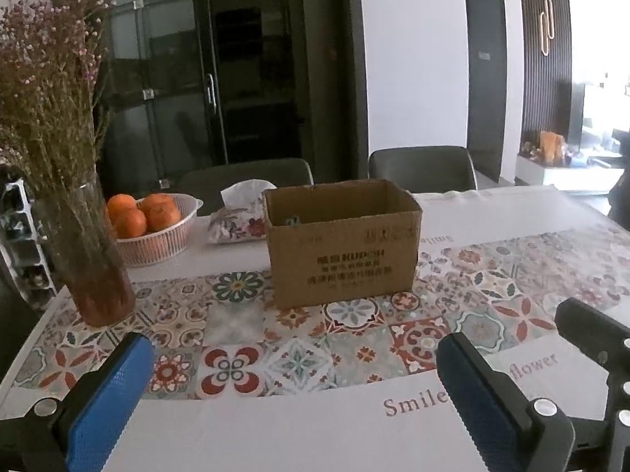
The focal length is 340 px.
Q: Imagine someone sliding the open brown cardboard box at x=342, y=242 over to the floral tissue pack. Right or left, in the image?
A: left
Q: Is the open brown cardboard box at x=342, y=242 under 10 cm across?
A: Nope
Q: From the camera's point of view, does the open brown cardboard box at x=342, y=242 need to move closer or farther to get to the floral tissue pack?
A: farther
